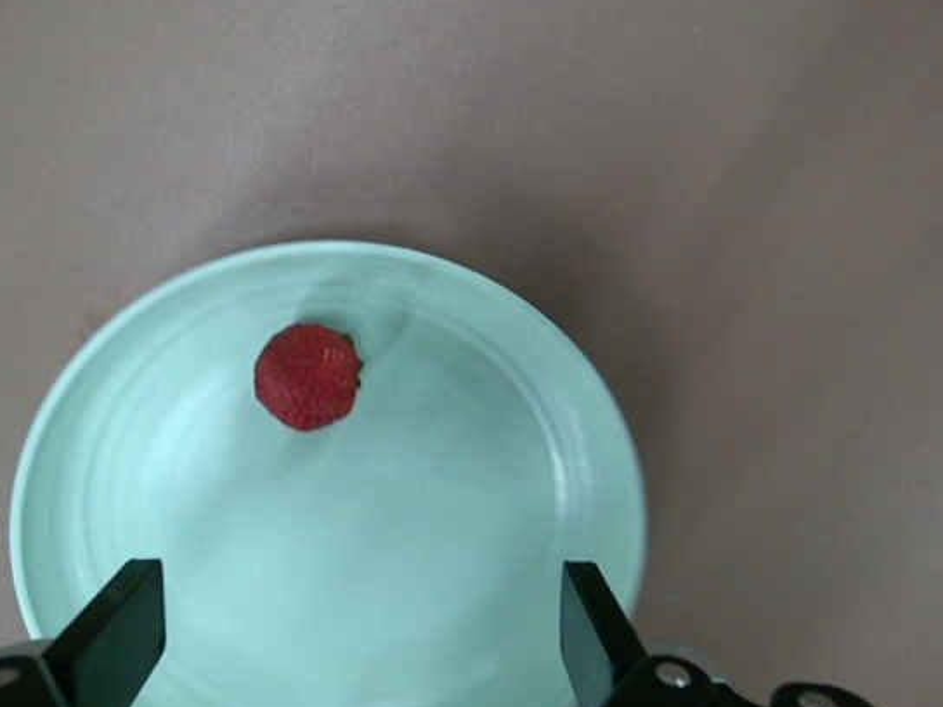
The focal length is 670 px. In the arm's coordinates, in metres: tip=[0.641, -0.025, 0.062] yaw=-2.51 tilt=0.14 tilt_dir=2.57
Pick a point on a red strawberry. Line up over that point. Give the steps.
Red strawberry: pixel (307, 366)
Spot straight below the gripper: (367, 462)
Gap right in the picture ≈ -0.017 m
Gap up in the picture ≈ 0.040 m
Picture right, in the arm's axes = (cos(yaw), sin(yaw)) = (cos(-2.51), sin(-2.51)) = (-0.807, -0.590)
Picture up, in the arm's axes = (-sin(yaw), cos(yaw)) = (0.590, -0.807)
Move = gap right × picture right + gap up × picture up = -0.017 × (-0.807, -0.590) + 0.040 × (0.590, -0.807) = (0.037, -0.022) m
Target = tip + move = (0.641, -0.025) + (0.037, -0.022) = (0.678, -0.047) m
Distance to move = √(0.037² + (-0.022)²) = 0.043 m
Lined up to begin with (within 0.02 m)? 0.043 ≥ 0.02, so no
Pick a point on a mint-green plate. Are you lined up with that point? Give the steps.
Mint-green plate: pixel (361, 565)
Spot straight below the gripper: (367, 462)
Gap right in the picture ≈ -0.003 m
Gap up in the picture ≈ -0.038 m
Picture right, in the arm's axes = (cos(yaw), sin(yaw)) = (cos(-2.51), sin(-2.51)) = (-0.807, -0.590)
Picture up, in the arm's axes = (-sin(yaw), cos(yaw)) = (0.590, -0.807)
Move = gap right × picture right + gap up × picture up = -0.003 × (-0.807, -0.590) + (-0.038) × (0.590, -0.807) = (-0.020, 0.032) m
Target = tip + move = (0.641, -0.025) + (-0.020, 0.032) = (0.621, 0.007) m
Distance to move = √((-0.020)² + 0.032²) = 0.038 m
Lined up (within 0.02 m)? 0.038 ≥ 0.02, so no
